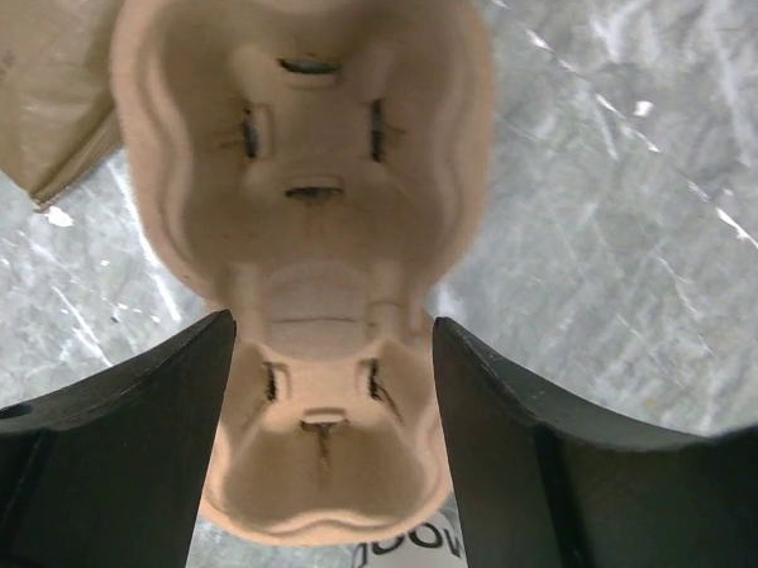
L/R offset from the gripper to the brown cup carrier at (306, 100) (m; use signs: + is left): +0.011
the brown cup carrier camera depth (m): 0.178
